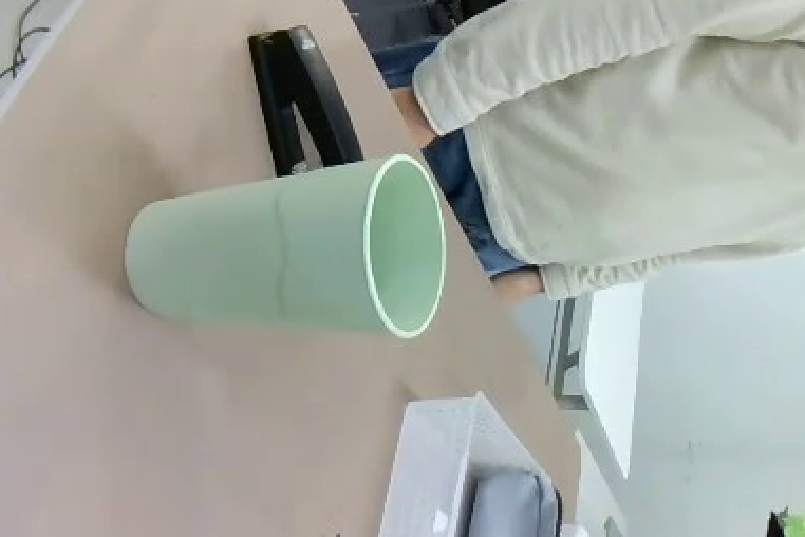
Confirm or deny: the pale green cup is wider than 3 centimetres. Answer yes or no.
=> yes
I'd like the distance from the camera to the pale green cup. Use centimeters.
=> about 32.4 centimetres
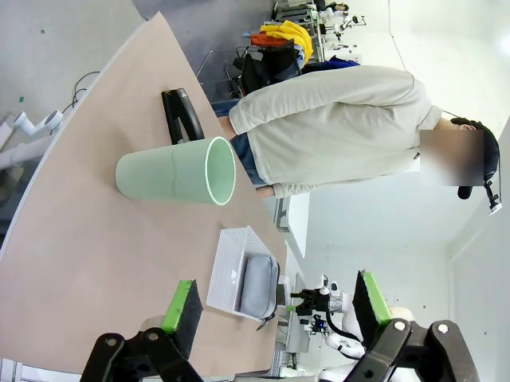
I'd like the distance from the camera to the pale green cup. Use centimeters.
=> about 32.5 centimetres
